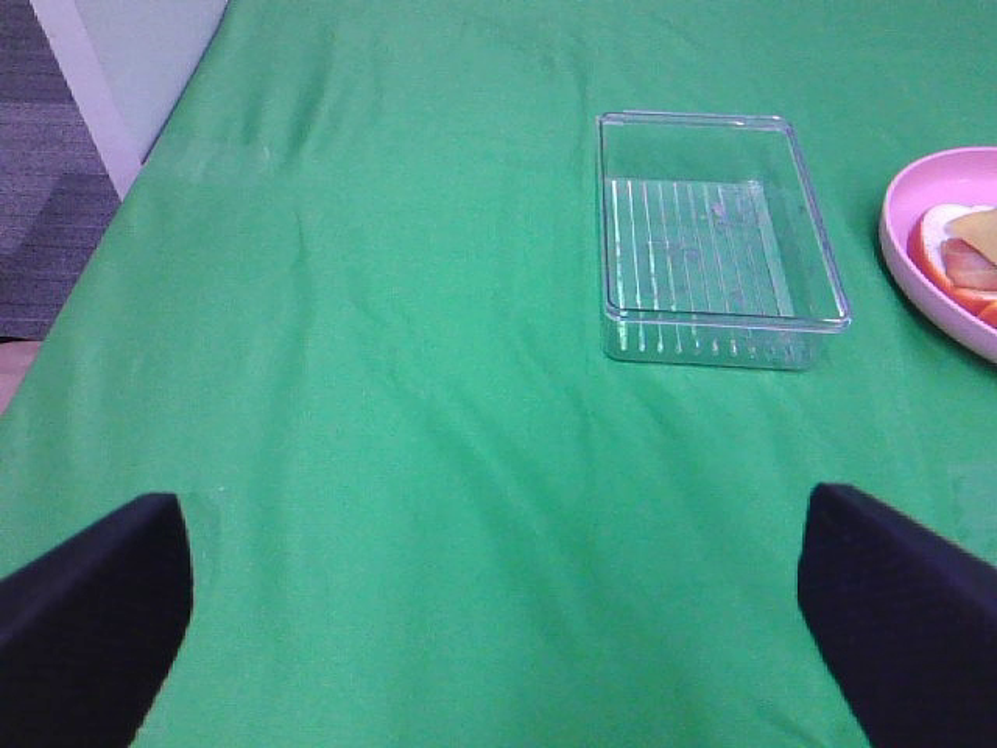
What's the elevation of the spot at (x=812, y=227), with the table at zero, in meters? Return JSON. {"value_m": 0.044}
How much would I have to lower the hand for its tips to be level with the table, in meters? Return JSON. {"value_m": 0.247}
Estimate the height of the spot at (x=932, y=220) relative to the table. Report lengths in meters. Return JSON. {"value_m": 0.022}
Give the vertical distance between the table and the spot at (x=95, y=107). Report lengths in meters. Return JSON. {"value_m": 0.046}
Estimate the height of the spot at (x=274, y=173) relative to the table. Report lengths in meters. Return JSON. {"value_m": 0.000}
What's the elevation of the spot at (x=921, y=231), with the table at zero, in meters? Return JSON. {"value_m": 0.022}
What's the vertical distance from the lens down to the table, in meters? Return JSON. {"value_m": 0.360}
